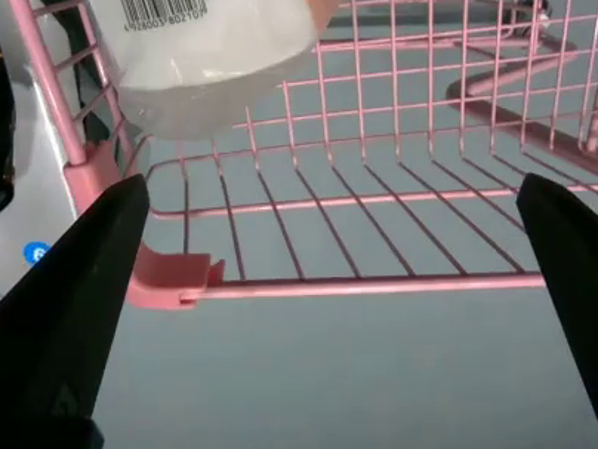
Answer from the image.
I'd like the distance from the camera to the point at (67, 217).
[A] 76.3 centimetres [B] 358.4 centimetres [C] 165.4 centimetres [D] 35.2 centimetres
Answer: [A]
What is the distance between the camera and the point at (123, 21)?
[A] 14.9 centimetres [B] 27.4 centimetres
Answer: [A]
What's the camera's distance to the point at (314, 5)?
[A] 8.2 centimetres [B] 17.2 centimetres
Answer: [B]
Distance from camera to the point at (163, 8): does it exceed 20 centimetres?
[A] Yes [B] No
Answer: [B]
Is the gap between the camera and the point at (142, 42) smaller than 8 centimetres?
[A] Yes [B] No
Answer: [B]
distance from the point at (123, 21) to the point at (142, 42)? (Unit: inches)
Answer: 0.3 inches
